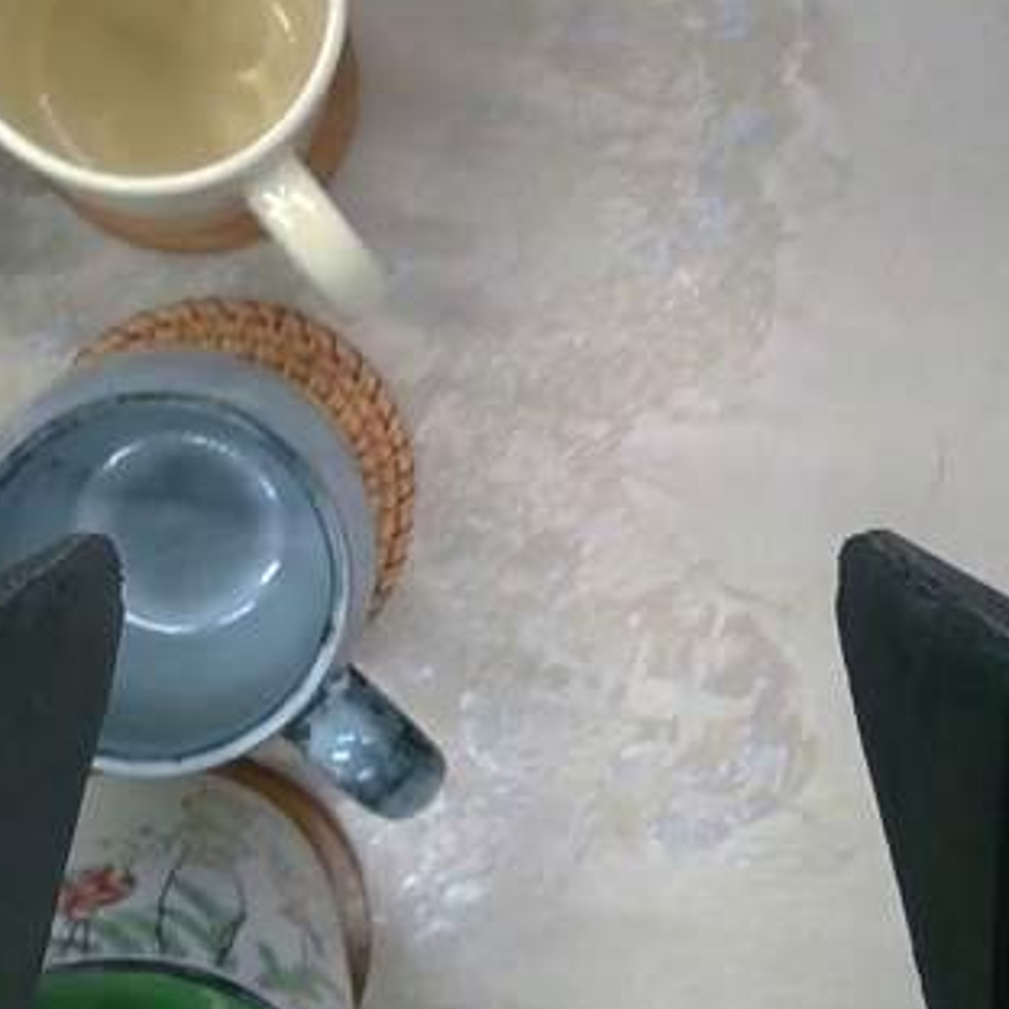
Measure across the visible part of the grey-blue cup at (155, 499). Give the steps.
True size ≈ 8.8 cm
Opposite edges: (115, 356), (229, 757)
Size in pixels = √((229 − 115)² + (757 − 356)²) = 417 px
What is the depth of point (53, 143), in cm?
32.5
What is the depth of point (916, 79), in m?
0.382
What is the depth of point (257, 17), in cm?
33.3
